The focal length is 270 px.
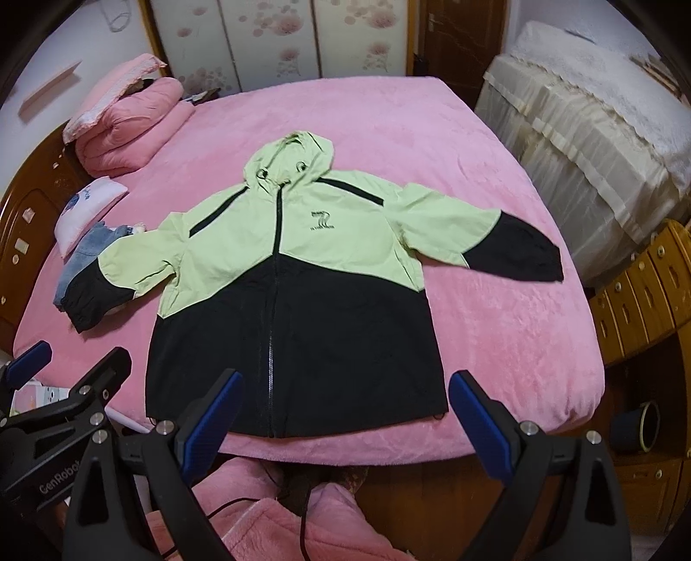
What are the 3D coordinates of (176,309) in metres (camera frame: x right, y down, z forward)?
(-0.366, 0.030, 0.484)

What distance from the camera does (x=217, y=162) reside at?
29.90 inches

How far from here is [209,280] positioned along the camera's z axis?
516 mm

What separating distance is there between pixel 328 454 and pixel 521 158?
5.371 feet

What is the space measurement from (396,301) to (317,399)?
0.690 ft

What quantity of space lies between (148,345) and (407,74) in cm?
240.2

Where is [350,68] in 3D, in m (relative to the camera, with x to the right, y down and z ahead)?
(0.030, -1.834, 1.552)

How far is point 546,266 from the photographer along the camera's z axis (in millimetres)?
470

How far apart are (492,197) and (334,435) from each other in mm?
651

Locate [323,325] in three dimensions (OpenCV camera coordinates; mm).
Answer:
(-41, 51, 447)

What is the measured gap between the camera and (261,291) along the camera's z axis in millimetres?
493

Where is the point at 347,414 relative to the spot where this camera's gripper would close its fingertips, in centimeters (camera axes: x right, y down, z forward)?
(-0.1, 14.8, 25.4)

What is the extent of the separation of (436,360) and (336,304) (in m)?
0.195

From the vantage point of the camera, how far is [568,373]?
367mm

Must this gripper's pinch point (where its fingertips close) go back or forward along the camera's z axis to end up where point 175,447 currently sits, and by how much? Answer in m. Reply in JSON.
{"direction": "back", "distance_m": 0.063}

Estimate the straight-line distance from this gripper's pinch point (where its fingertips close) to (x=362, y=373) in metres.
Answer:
0.292

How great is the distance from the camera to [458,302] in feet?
1.491

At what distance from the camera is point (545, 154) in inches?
35.45

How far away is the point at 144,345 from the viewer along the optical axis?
0.448 m

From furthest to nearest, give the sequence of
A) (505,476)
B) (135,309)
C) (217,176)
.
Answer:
(217,176)
(135,309)
(505,476)

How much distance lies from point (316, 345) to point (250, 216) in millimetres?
365

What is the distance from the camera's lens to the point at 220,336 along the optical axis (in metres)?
0.451

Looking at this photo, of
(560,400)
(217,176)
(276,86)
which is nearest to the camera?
(560,400)

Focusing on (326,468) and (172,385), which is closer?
(172,385)

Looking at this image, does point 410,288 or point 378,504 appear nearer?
point 410,288

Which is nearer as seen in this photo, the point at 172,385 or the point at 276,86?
the point at 172,385

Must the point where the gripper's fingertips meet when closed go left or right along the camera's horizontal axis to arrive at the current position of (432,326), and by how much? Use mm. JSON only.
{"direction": "right", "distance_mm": 146}
